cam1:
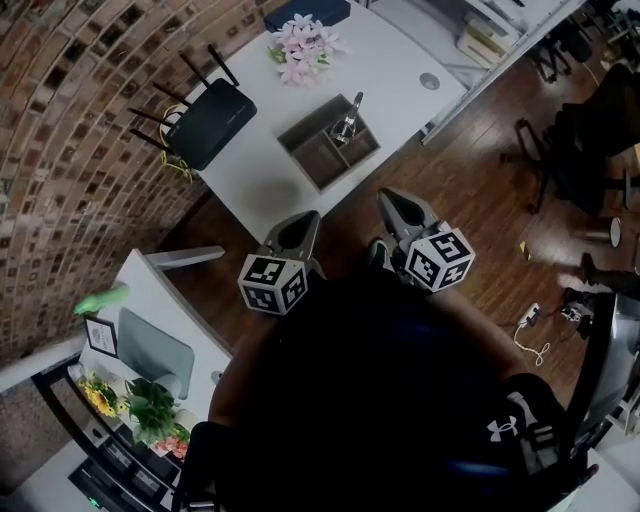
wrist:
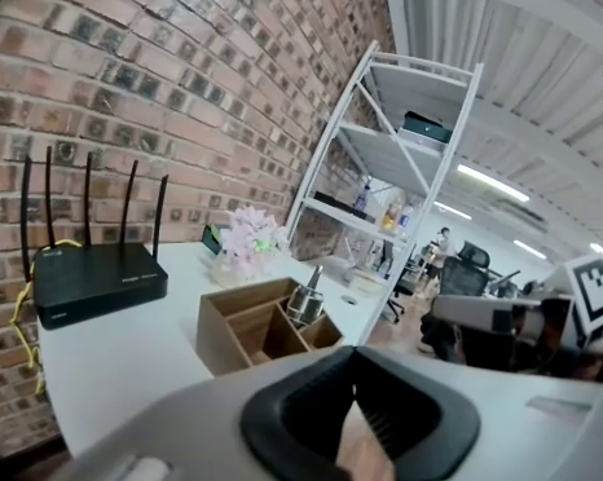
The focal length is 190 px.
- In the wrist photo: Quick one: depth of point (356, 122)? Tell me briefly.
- That's 112.6 centimetres.
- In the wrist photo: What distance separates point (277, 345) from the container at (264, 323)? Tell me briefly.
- Approximately 4.4 centimetres.
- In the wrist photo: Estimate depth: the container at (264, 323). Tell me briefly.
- It's about 30.0 centimetres away.
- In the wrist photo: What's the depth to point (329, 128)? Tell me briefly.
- It's roughly 88.1 centimetres from the lens.
